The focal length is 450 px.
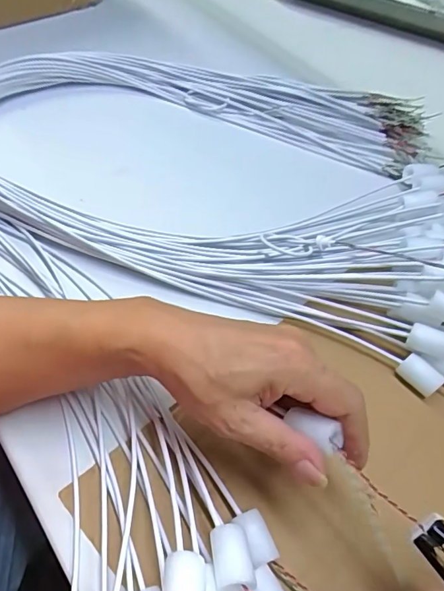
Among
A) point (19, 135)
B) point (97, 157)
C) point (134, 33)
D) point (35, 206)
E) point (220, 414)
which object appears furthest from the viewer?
point (134, 33)

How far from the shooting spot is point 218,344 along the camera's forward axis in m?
0.261

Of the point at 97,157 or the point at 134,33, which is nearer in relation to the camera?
the point at 97,157

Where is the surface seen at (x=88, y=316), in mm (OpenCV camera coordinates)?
(-86, 14, 284)

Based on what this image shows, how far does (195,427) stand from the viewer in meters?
0.335

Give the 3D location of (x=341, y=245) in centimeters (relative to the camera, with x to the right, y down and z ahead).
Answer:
(10.7, -4.3, 43.8)

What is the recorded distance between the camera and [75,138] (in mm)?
644

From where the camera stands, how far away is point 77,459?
308 millimetres

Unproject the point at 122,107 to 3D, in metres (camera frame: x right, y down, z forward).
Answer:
(-0.136, -0.248, 0.633)

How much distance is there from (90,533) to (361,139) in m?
0.547

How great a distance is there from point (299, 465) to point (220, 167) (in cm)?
49.5

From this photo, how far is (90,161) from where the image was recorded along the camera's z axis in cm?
66.8

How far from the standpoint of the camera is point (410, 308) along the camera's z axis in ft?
1.287

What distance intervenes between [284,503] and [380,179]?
0.423 m

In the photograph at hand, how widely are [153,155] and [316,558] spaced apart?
1.810 feet

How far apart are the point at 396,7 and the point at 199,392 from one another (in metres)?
0.856

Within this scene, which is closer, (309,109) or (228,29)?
(309,109)

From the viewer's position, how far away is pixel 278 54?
2.648 ft

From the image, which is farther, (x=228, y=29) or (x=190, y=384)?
(x=228, y=29)

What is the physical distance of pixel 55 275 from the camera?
1.381 feet

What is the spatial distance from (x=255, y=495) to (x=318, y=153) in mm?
447

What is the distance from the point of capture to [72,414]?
0.329m

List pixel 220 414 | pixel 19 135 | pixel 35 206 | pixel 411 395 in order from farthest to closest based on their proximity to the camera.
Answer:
pixel 19 135 > pixel 35 206 > pixel 411 395 > pixel 220 414
